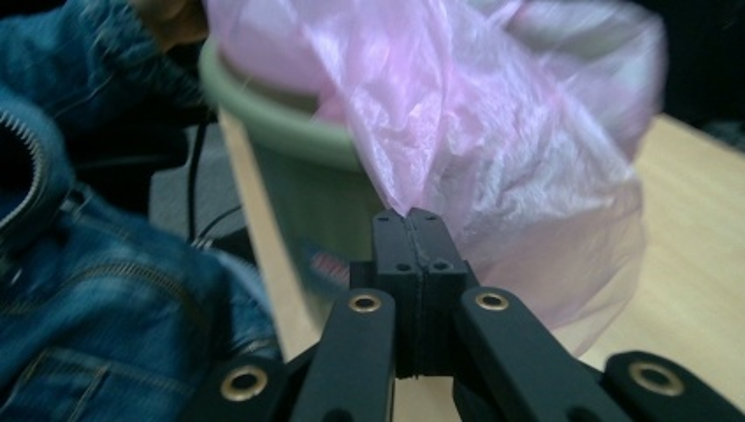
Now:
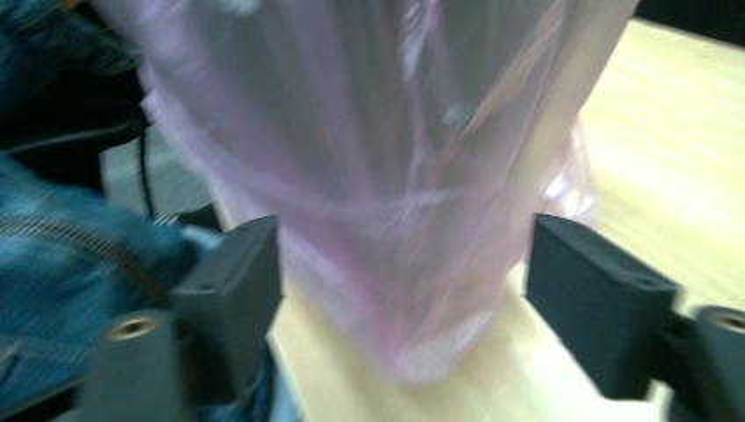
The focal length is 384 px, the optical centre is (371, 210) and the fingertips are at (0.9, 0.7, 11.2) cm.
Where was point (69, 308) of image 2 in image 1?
[145, 338]
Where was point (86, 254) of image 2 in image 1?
[162, 293]
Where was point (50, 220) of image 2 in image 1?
[138, 263]
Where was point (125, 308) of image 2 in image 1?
[184, 340]
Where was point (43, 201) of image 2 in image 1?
[128, 240]
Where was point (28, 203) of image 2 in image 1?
[122, 244]
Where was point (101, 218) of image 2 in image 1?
[168, 258]
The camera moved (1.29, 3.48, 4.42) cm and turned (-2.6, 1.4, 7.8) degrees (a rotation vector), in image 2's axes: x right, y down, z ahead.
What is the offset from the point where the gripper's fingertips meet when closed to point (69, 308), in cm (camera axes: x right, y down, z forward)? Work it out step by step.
In image 1: (145, 338)
Lens distortion: small
Corrected for the turn = (145, 338) rotated by (2.6, -1.4, -7.8) degrees = (154, 350)
Shift in x = 154 − 69 = 85 px
Pixels from centre = 154 − 371 = -217 px
Depth = (focal length × move right − pixels from centre × move ahead) ÷ shift = (384 × 1.29 − (-217) × 4.42) ÷ 85 = (495.36 − (-959.14)) ÷ 85 = 1454.5 ÷ 85 = 17.1 cm
Right of the camera ≈ -13.6 cm
Down from the camera ≈ 4.4 cm
From the fingertips = (right, down, depth) − fingertips = (-13.6, 4.4, 17.1) − (0.9, 0.7, 11.2) = (-14.5, 3.7, 5.9) cm
Between the fingers? no
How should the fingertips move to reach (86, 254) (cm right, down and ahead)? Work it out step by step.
In image 1: (162, 293)
Lens distortion: small
Corrected for the turn = (162, 293) rotated by (2.6, -1.4, -7.8) degrees = (164, 304)
Shift in x = 164 − 86 = 78 px
Pixels from centre = 164 − 371 = -207 px
Depth = (focal length × move right − pixels from centre × move ahead) ÷ shift = (384 × 1.29 − (-207) × 4.42) ÷ 78 = (495.36 − (-914.94)) ÷ 78 = 1410.3 ÷ 78 = 18.1 cm
Right of the camera ≈ -13.6 cm
Down from the camera ≈ 2.1 cm
From the fingertips = (right, down, depth) − fingertips = (-13.6, 2.1, 18.1) − (0.9, 0.7, 11.2) = (-14.5, 1.4, 6.9) cm
Between the fingers? no
